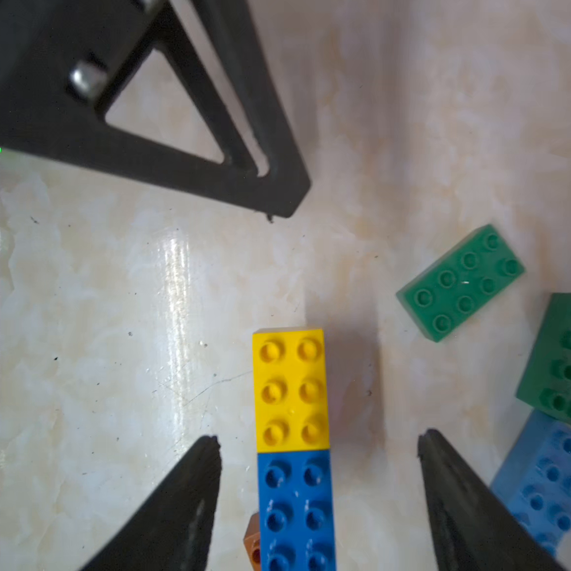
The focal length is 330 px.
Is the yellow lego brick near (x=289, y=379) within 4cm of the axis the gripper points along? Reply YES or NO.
YES
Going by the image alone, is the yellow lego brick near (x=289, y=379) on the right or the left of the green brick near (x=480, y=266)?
left
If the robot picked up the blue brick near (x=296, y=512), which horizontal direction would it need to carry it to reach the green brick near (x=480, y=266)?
right
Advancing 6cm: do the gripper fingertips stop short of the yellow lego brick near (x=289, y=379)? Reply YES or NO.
NO
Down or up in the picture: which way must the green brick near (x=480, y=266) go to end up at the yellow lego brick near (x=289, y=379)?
down
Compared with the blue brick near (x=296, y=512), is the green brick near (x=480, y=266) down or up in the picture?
up
